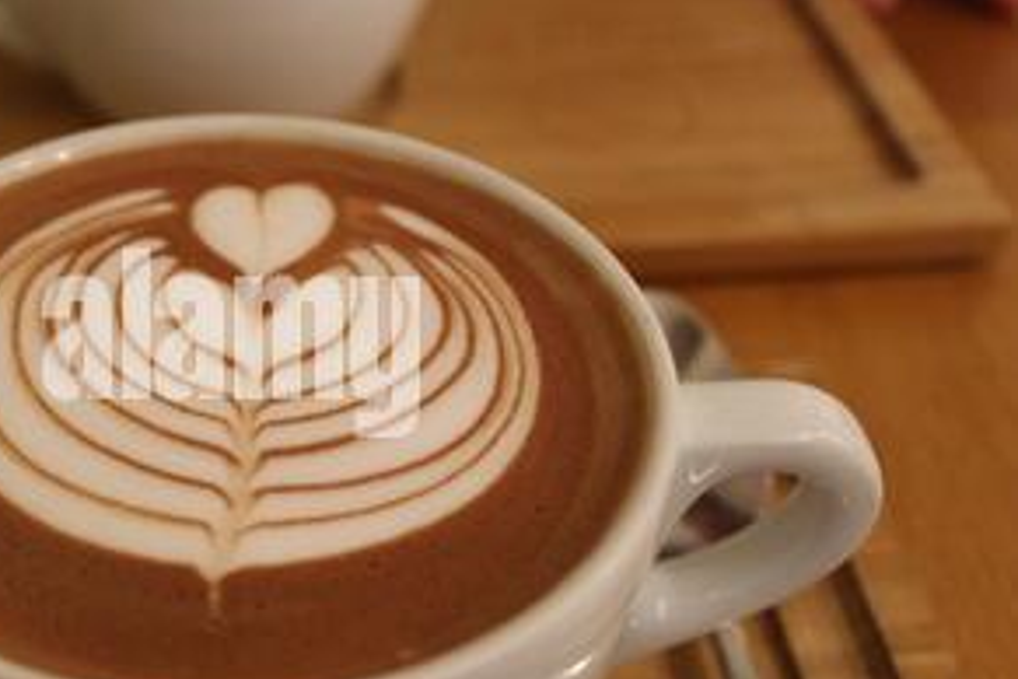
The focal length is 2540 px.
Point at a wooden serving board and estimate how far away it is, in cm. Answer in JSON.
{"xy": [498, 78], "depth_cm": 44.5}
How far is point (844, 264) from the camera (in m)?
0.40
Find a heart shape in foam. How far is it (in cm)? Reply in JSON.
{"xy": [264, 225], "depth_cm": 32.5}
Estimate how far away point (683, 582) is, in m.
0.30
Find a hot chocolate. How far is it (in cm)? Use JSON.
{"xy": [225, 414], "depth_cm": 29.6}
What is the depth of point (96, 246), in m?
0.32
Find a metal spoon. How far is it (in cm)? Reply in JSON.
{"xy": [732, 635], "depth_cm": 32.9}
